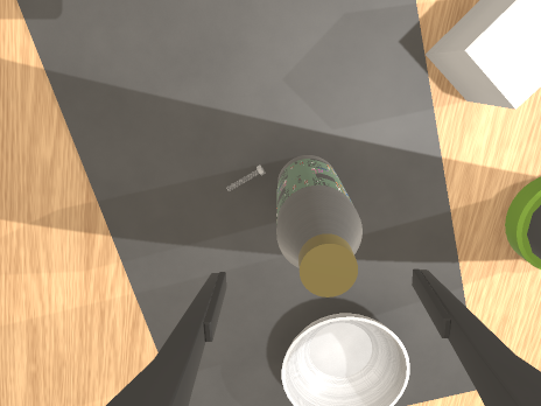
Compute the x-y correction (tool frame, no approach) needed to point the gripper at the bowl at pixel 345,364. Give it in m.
Right 0.048m / down 0.219m

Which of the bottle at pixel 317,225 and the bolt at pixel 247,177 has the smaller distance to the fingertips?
The bottle

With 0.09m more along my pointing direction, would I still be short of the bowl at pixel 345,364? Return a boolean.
True

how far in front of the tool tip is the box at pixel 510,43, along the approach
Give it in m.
Approx. 0.157m

